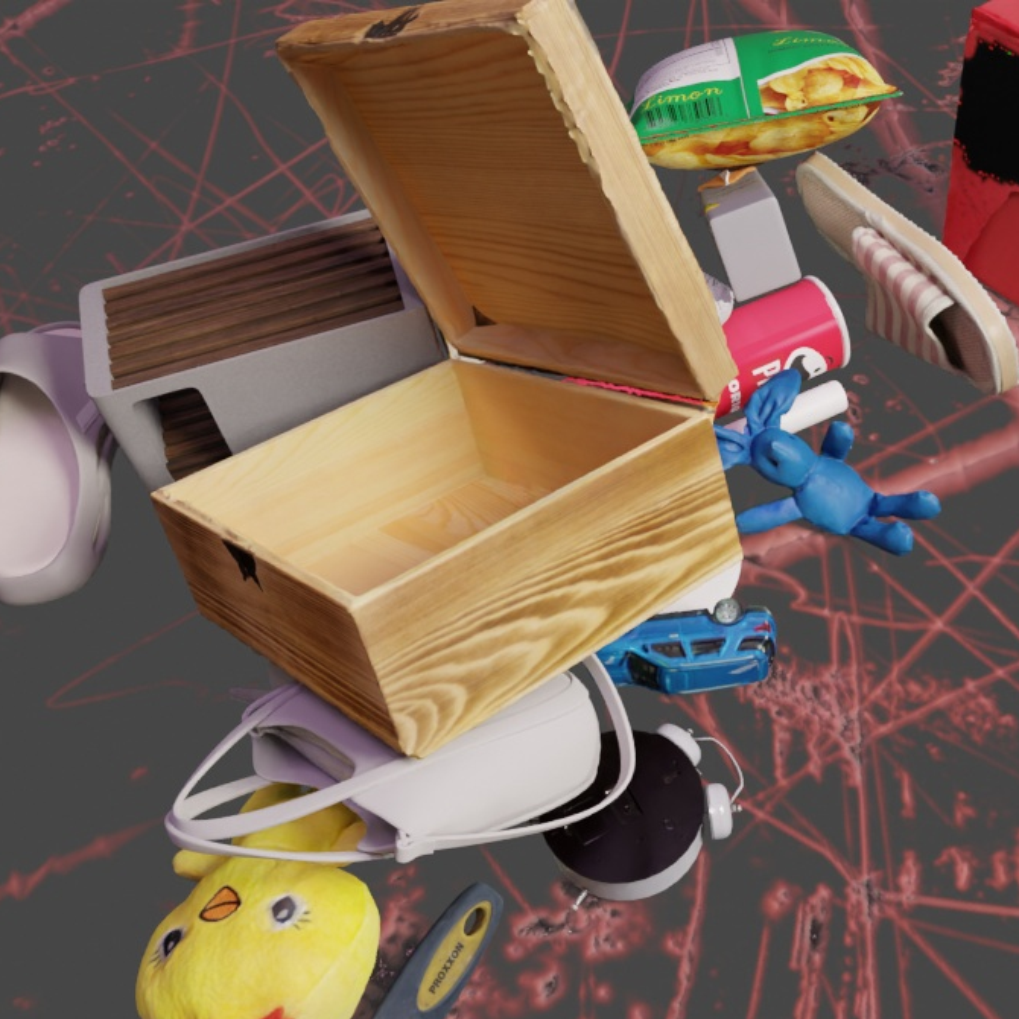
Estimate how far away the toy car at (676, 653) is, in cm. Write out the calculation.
Opposite edges: (600, 662), (776, 626)
Physical span ≈ 11.0 cm
Span in the image = √((776 - 600)² + (662 - 626)²) = 180 px
Focal length ≈ 1400 px
Depth = focal length × physical span / span in the image = 1400 × 11.0 / 180 = 85.6 cm
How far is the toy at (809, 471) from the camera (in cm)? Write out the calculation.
Opposite edges: (745, 405), (908, 554)
Physical span ≈ 14.4 cm
Span in the image = √((908 - 745)² + (554 - 405)²) = 221 px
Depth = focal length × physical span / span in the image = 1400 × 14.4 / 221 = 91.2 cm
